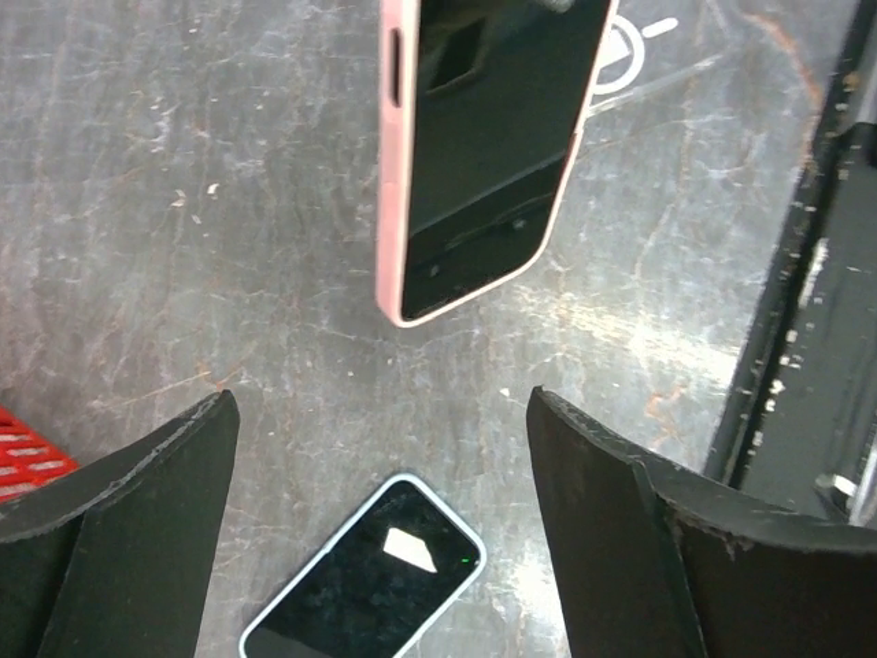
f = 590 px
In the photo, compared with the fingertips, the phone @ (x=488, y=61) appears higher.
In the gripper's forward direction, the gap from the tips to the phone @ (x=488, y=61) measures 7 centimeters.
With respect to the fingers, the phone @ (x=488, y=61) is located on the right.
